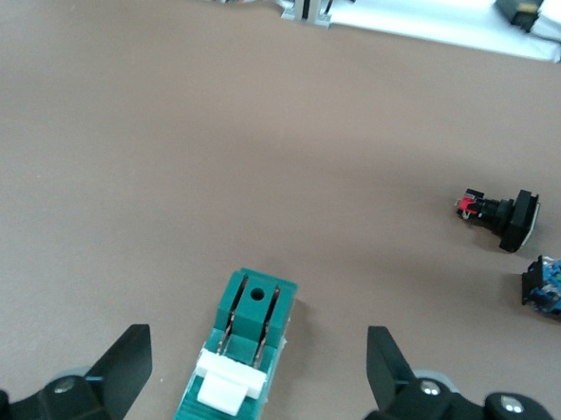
Prompt: What's the z-distance of the switch @ x=239, y=356 from the camera (metres)?
Response: 0.217

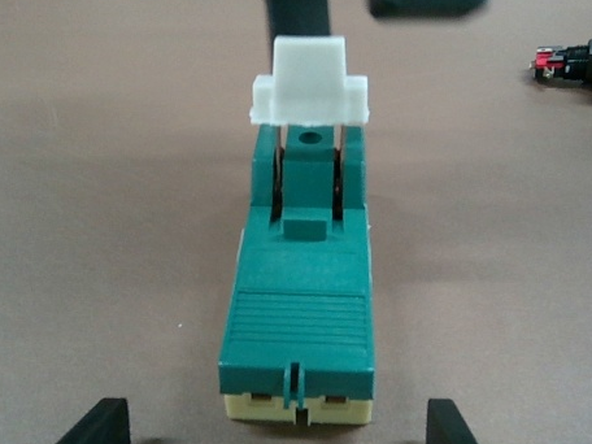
Prompt: What's the z-distance of the spot at x=220, y=283 from the camera (metres)?
Response: 0.196

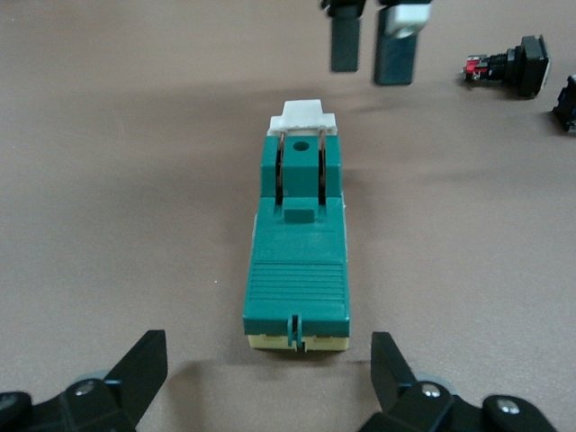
Prompt: What's the z-distance of the switch @ x=297, y=257 from the camera (metres)?
Response: 0.153

